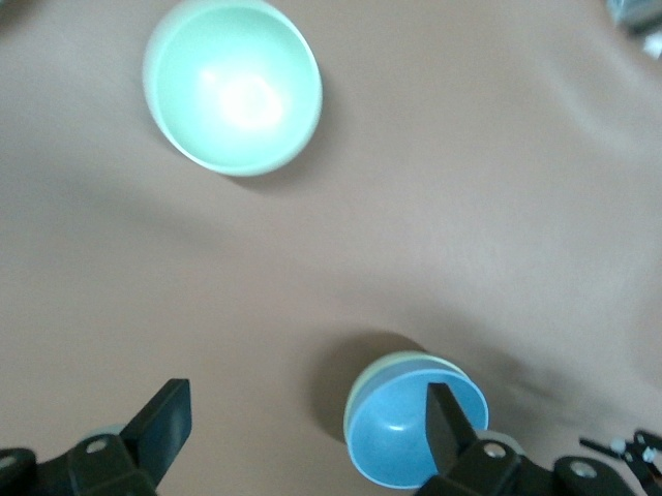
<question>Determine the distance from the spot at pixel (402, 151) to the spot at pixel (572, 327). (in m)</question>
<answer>Roughly 0.273 m in a straight line.</answer>
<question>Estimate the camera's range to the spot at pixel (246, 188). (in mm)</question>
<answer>About 382 mm.</answer>
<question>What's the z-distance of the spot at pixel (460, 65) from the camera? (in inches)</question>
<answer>Maybe 15.2 in.</answer>
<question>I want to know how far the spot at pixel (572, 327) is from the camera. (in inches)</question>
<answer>It's 17.4 in away.</answer>
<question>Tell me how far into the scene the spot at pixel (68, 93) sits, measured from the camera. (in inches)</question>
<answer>I'd say 14.0 in.</answer>
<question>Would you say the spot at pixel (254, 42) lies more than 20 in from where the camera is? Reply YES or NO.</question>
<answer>NO</answer>
